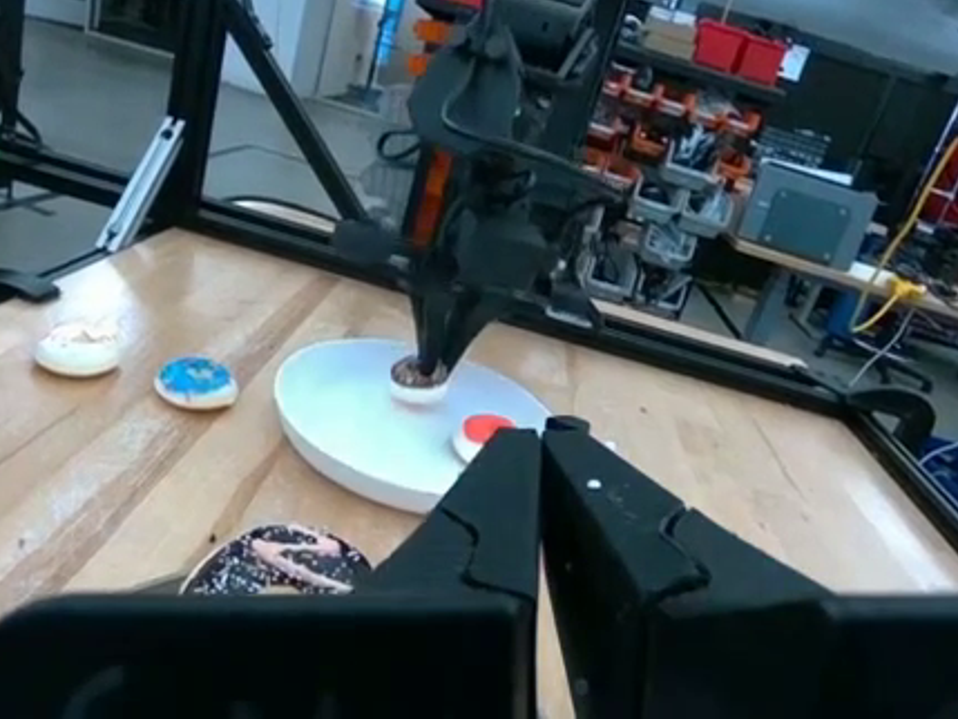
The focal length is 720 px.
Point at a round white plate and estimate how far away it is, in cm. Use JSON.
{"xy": [369, 441], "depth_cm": 44.0}
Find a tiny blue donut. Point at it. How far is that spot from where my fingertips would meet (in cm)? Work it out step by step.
Where the fingertips would meet: at (536, 444), depth ≈ 10.9 cm
Tiny blue donut: at (197, 385), depth ≈ 44.5 cm
Forward = object depth − fingertip depth = 44.5 − 10.9 = 33.6 cm
Right of the fingertips ≈ -17.7 cm
Down from the fingertips ≈ 2.1 cm
Straight-line distance = √(forward² + right² + down²) = √(33.6² + (-17.7)² + 2.1²) = 38.0 cm
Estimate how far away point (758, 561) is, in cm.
6.4
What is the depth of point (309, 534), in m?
0.287
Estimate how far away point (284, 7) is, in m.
4.598
